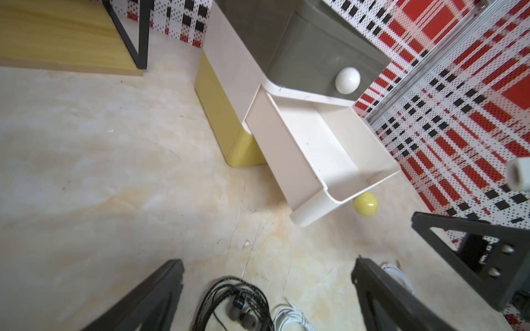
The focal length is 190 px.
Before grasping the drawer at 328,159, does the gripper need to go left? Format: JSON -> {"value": false}
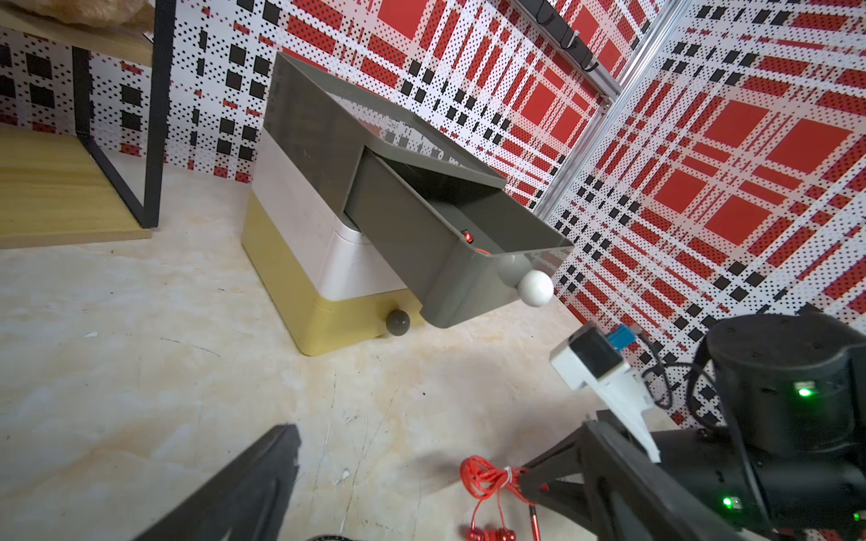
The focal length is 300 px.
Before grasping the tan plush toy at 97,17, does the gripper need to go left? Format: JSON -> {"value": true}
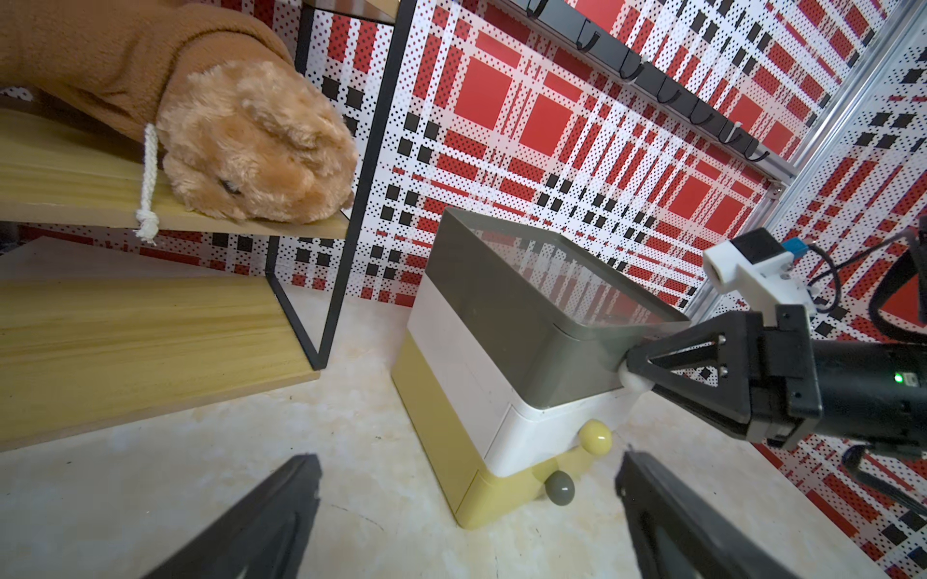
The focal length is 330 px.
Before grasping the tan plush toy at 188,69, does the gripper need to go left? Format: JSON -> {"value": true}
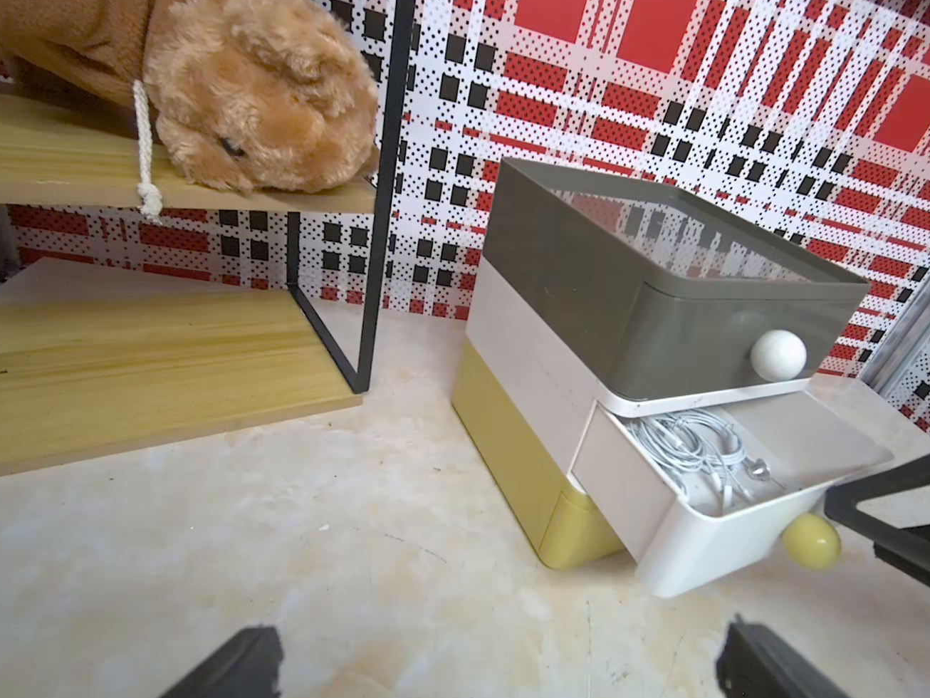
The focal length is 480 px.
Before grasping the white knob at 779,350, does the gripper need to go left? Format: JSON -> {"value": false}
